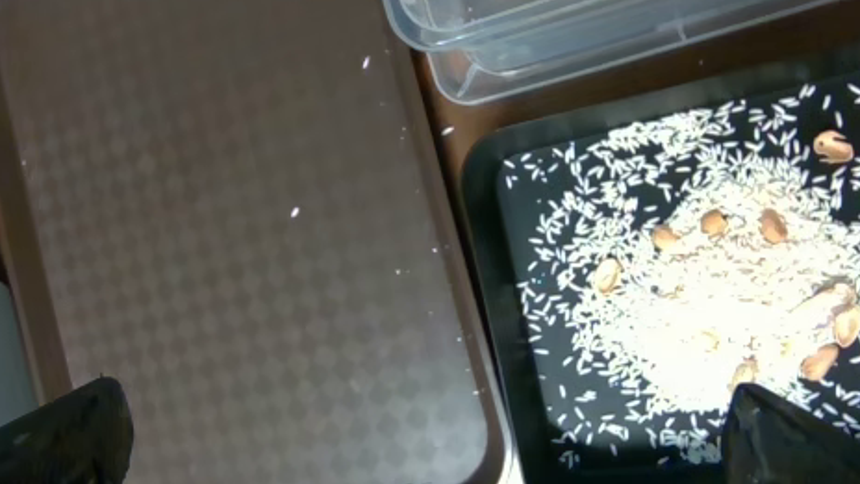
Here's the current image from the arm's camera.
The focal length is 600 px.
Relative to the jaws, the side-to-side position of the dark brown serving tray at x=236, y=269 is 11.0 centimeters left.
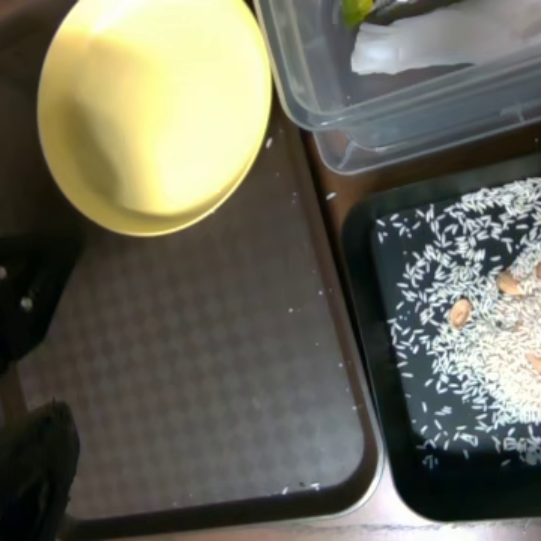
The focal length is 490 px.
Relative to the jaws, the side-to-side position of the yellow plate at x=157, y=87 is 11.3 centimeters left.
